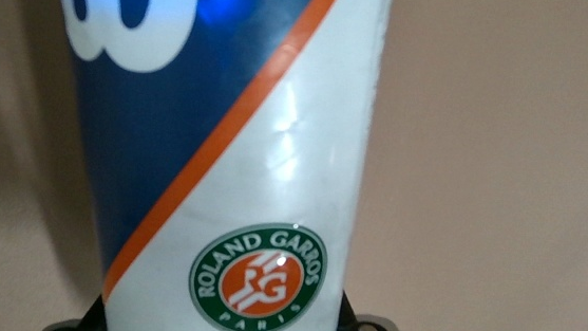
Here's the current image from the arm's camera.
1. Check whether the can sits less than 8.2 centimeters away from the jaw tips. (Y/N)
N.
